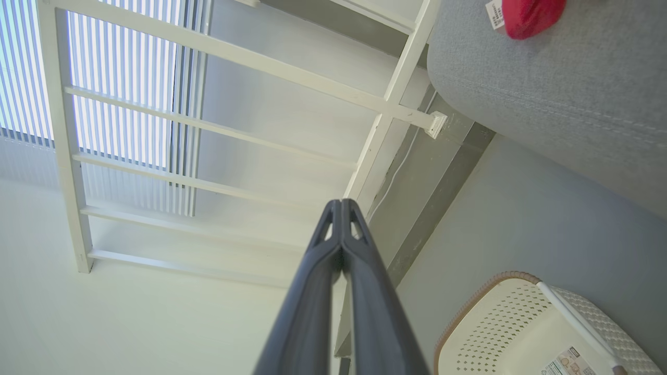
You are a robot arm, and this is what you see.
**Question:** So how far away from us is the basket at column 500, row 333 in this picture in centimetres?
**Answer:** About 43.9cm

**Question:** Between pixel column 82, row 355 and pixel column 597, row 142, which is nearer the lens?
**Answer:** Pixel column 597, row 142

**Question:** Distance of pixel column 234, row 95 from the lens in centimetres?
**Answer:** About 86.8cm

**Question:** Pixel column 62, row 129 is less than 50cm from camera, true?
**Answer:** No

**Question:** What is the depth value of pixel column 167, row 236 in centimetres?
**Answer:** About 95.1cm

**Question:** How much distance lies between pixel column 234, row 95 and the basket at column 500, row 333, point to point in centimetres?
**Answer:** About 95.2cm

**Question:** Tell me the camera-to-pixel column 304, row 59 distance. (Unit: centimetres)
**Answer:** About 83.6cm

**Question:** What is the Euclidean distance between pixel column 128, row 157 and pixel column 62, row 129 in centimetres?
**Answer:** About 18.3cm

